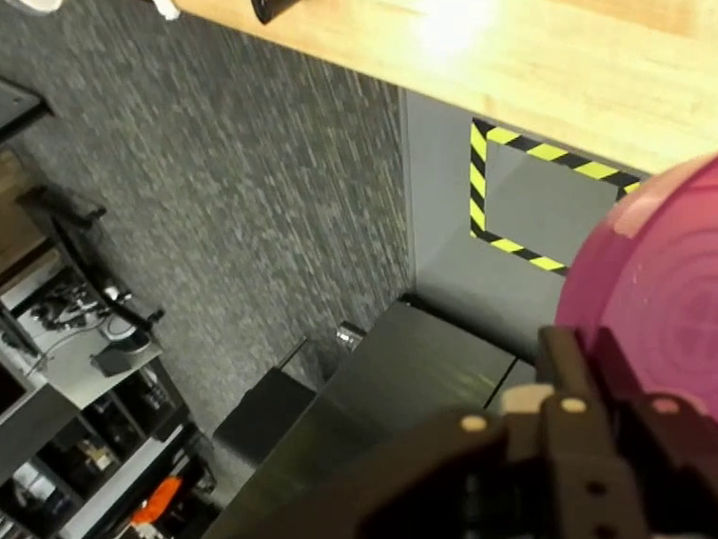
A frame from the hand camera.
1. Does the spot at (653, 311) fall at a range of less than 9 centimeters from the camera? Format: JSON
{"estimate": false}
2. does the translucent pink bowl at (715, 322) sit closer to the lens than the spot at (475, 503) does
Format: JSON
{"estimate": false}
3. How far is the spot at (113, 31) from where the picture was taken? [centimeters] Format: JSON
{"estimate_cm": 292.1}
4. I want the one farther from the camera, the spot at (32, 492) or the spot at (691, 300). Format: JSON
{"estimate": "spot at (32, 492)"}
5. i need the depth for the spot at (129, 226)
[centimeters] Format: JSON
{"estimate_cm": 428.0}
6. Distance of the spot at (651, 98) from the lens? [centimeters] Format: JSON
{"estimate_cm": 39.9}
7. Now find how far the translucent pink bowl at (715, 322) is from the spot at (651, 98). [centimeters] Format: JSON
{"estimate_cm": 25.0}
